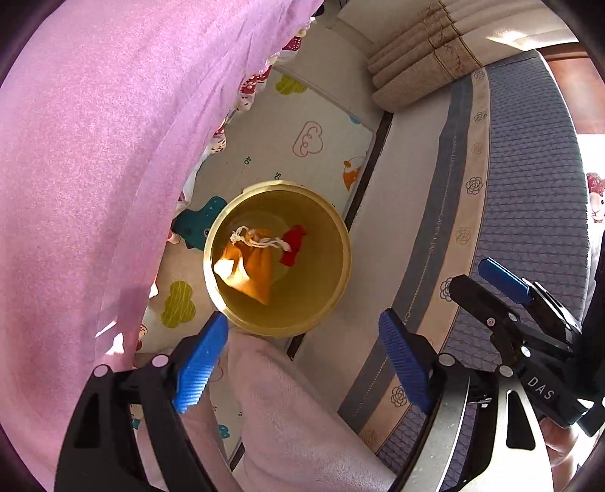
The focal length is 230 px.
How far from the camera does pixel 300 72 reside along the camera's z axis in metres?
0.636

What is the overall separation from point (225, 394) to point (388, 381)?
22.68 inches

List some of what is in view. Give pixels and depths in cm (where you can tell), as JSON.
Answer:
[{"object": "pale foam play mat", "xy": [303, 152], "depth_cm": 67.2}, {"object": "round yellow plastic bin", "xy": [278, 256]}, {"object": "orange cloth pouch", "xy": [247, 267], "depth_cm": 36.8}, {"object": "small crumpled red scrap", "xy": [292, 244]}, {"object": "fuzzy pale pink fabric", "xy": [287, 417], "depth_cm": 29.2}, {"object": "mattress", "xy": [530, 170]}]

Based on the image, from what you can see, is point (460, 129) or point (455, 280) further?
point (460, 129)

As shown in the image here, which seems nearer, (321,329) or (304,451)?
(304,451)

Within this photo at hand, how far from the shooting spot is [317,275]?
55.9 cm

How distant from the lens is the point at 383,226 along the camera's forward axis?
56.6 cm

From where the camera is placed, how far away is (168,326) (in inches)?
22.58

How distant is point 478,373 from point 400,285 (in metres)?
0.369

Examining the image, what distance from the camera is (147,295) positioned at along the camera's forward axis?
294 millimetres

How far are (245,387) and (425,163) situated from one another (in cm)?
63.0

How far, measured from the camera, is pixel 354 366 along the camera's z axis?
0.446 m

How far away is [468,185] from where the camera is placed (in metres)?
0.332

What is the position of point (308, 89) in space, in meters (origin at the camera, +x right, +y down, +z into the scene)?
(0.018, -0.560, 0.654)

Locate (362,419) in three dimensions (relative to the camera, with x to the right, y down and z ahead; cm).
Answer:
(11.0, 31.2, 34.5)

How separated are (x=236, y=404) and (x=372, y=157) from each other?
99.9 centimetres

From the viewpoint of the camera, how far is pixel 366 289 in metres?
0.534

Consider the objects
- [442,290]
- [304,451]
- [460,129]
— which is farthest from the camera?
[460,129]
